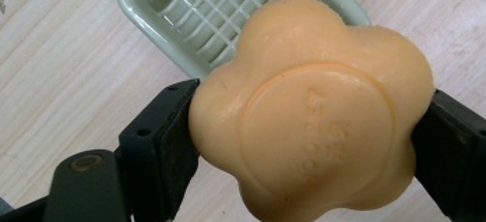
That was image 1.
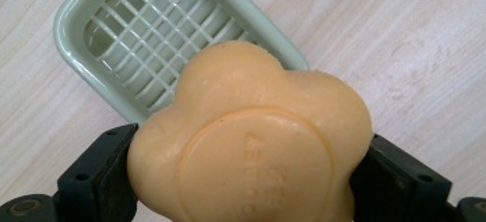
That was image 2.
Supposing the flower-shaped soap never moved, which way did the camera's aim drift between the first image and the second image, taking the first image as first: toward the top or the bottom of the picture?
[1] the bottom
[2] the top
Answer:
2
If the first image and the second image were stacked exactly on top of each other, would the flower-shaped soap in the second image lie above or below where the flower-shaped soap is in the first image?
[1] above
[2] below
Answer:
2
